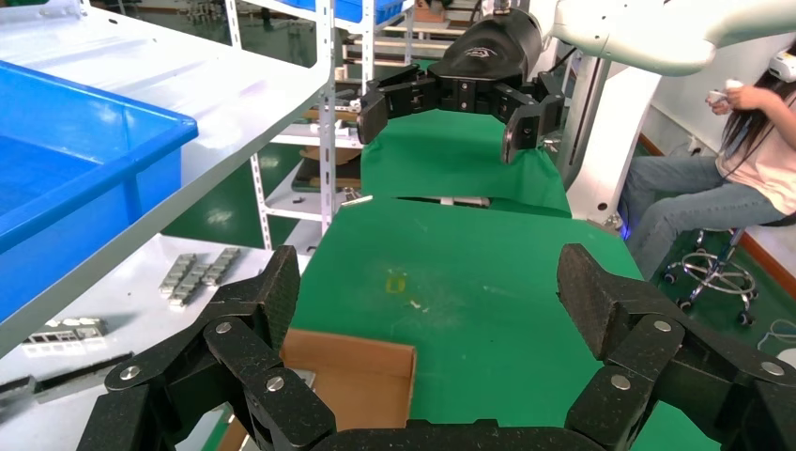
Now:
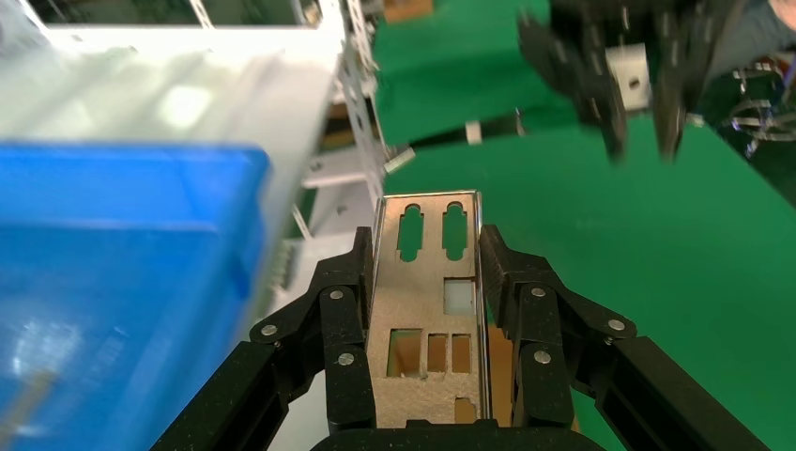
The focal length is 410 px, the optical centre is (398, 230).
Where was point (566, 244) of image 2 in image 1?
[468, 300]
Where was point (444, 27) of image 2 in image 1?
[440, 111]
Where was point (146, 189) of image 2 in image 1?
[111, 125]
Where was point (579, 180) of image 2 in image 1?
[500, 254]
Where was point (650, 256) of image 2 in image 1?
[535, 327]
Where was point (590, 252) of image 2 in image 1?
[486, 310]
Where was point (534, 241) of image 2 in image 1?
[443, 291]
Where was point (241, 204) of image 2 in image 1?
[169, 141]
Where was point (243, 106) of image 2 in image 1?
[221, 102]
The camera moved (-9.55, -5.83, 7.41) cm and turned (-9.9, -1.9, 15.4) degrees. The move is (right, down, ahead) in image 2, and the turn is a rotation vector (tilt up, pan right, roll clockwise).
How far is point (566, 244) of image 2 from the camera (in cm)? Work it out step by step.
In image 1: (468, 300)
Lens distortion: small
Corrected for the turn = (468, 300) rotated by (9.9, 1.9, -15.4) degrees = (488, 207)
Disparity in x = 488 - 566 = -78 px
Pixels from centre = 488 - 398 = 90 px
Depth = (focal length · move right - pixels from centre · move ahead) / disparity = (410 · (-9.55) - 90 · 7.41) / (-78) = (-3915.5 - 666.9) / (-78) = -4582.4 / (-78) = 58.7 cm
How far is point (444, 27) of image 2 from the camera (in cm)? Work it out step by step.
In image 1: (440, 111)
Lens distortion: small
Corrected for the turn = (440, 111) rotated by (9.9, 1.9, -15.4) degrees = (412, 20)
Disparity in x = 412 - 444 = -32 px
Pixels from centre = 412 - 398 = 14 px
Depth = (focal length · move right - pixels from centre · move ahead) / disparity = (410 · (-9.55) - 14 · 7.41) / (-32) = (-3915.5 - 103.74) / (-32) = -4019.24 / (-32) = 125.6 cm
